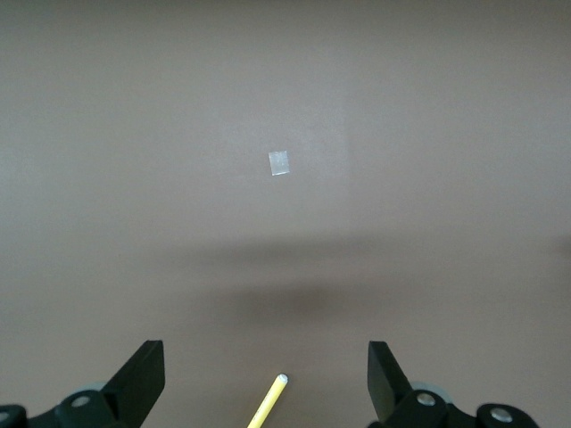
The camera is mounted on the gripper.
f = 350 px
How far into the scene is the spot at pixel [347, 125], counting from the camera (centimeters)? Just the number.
45.2
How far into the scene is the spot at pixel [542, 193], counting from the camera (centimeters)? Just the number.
45.6
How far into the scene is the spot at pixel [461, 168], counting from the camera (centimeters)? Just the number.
45.5
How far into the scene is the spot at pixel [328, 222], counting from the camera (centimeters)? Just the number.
46.4
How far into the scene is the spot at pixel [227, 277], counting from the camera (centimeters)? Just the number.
47.3
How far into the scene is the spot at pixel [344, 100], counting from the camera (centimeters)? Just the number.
45.0
